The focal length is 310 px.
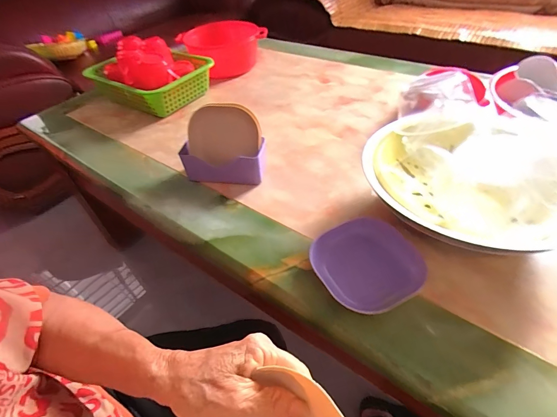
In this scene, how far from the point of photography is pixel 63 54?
4.334 ft

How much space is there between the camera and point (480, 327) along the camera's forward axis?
14.00 inches

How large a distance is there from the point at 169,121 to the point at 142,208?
0.276m

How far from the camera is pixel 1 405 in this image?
0.236m

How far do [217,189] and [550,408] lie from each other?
1.659ft

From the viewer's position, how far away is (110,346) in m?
0.264

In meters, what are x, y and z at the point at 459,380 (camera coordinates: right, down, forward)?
(0.183, 0.173, 0.320)

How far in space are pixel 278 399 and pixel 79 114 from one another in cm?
89.6

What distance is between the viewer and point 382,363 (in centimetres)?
35.1

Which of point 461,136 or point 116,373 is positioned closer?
point 116,373

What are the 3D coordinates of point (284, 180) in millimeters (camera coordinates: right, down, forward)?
(11, -50, 559)

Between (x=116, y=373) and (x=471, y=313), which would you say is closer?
(x=116, y=373)

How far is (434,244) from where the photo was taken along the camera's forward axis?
1.405ft

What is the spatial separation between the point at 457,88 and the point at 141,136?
27.28 inches

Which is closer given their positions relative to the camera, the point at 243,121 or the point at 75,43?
the point at 243,121

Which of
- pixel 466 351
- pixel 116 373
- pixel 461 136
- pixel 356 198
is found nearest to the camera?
pixel 116 373

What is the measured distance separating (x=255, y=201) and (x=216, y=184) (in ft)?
0.296

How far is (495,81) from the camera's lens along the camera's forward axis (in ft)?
2.000

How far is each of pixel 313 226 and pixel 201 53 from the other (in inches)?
24.00

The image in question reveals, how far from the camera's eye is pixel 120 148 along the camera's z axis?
699 mm

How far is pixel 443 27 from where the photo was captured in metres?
1.220

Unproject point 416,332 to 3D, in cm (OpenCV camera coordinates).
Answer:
(15.1, 13.5, 34.6)

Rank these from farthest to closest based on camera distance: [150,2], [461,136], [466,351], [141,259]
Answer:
[150,2] > [141,259] > [461,136] > [466,351]
